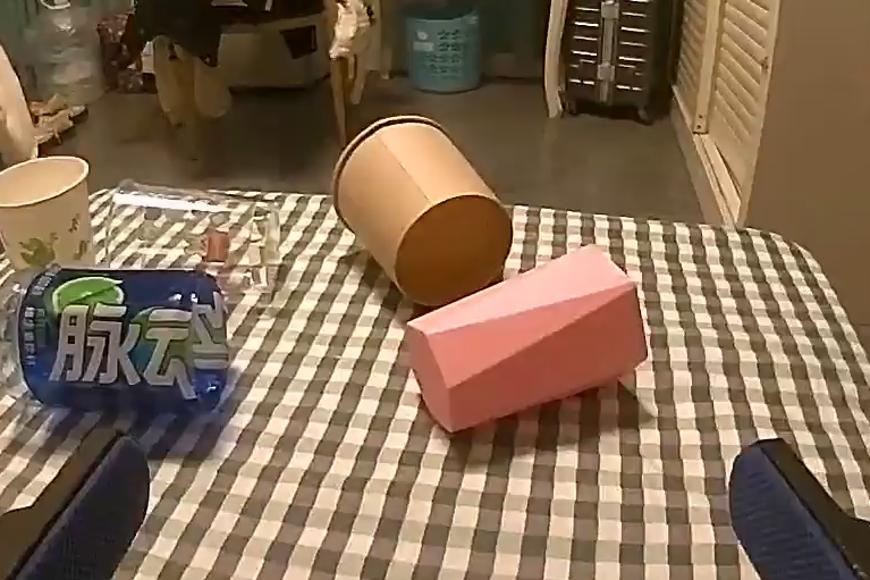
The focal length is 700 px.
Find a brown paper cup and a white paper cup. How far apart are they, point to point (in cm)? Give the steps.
Brown paper cup: at (420, 208), depth: about 36.5 cm
White paper cup: at (35, 203), depth: about 34.8 cm
Difference in the image plane: about 21.9 cm
Depth difference = 36.5 - 34.8 = 1.7 cm
Straight-line distance = sqrt(difference in the image plane^2 + depth difference^2) = sqrt(21.9^2 + 1.7^2) = 22.0 cm
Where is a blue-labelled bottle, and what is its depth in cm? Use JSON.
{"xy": [74, 336], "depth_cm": 28.0}
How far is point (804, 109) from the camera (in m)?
1.061
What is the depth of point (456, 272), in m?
0.391
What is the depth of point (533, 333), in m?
0.293
